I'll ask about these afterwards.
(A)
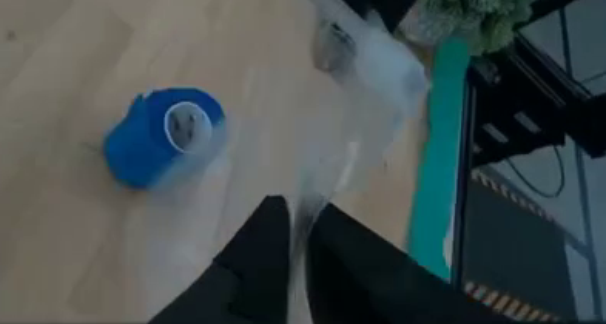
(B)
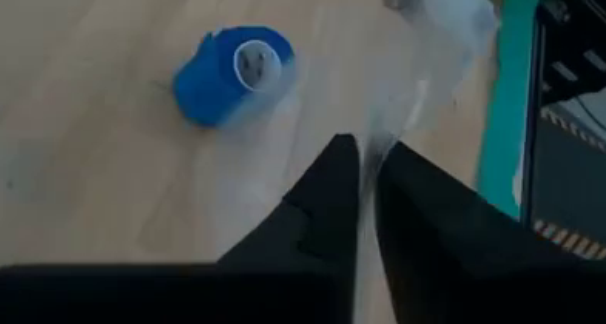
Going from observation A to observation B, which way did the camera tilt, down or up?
down
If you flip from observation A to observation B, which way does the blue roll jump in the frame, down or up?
up
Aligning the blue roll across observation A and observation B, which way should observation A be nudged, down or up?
up
